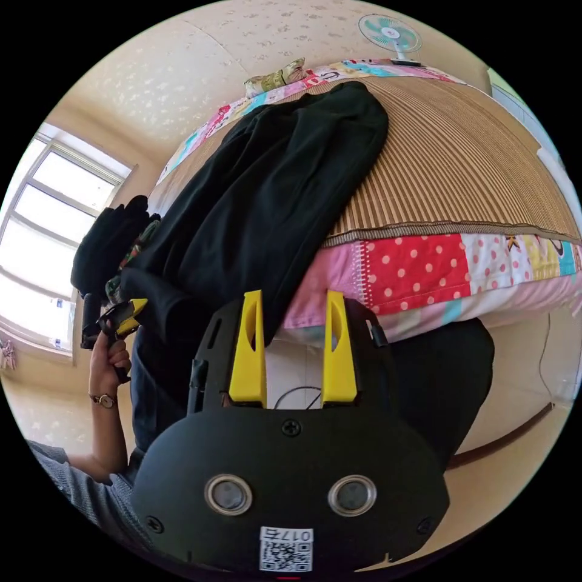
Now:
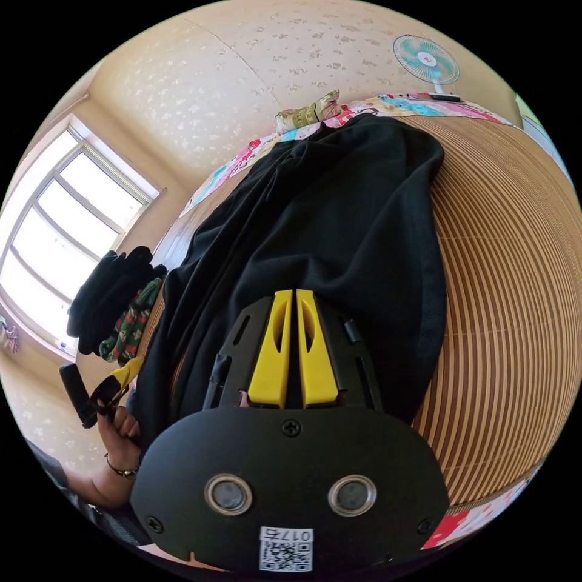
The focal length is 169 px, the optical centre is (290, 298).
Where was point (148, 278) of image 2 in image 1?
[147, 223]
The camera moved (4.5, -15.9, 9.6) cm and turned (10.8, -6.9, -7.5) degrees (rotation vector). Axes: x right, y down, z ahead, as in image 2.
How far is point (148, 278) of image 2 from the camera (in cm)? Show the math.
Same point in image 1: (147, 223)
Lens distortion: too large to triangulate
Depth ≈ 41.1 cm
